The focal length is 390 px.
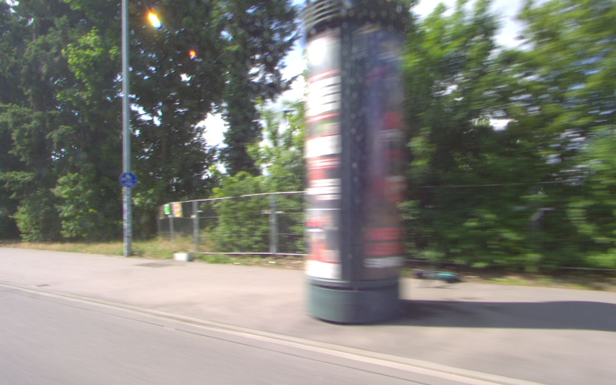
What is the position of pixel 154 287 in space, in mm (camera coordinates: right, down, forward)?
(-3351, 2010, 8614)

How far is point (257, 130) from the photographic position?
58.0ft

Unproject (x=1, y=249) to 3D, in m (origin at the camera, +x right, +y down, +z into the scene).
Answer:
(-15.30, 2.77, 20.09)

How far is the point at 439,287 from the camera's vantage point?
7808mm

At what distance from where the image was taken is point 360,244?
210 inches

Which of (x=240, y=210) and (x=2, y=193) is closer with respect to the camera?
(x=240, y=210)

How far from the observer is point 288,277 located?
9.53 meters

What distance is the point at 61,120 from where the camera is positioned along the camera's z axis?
21981mm

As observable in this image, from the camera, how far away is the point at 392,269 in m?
5.47

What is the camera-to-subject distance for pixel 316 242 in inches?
226

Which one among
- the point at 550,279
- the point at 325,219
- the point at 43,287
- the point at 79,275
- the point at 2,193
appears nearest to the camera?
the point at 325,219

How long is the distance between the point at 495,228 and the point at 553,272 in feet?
4.84

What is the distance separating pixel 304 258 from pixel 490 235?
518cm

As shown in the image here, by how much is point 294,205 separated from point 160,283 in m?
4.56

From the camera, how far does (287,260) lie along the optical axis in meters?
11.6

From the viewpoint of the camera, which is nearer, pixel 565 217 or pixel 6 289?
pixel 565 217

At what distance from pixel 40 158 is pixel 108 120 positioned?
206 inches

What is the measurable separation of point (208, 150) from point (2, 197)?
682 inches

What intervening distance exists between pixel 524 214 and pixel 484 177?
124 centimetres

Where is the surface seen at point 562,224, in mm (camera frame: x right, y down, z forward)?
(5514, 669, 8233)

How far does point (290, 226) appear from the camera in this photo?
1204cm

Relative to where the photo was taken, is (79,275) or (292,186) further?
(292,186)

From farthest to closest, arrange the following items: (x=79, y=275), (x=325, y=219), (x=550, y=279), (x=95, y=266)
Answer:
(x=95, y=266) → (x=79, y=275) → (x=550, y=279) → (x=325, y=219)
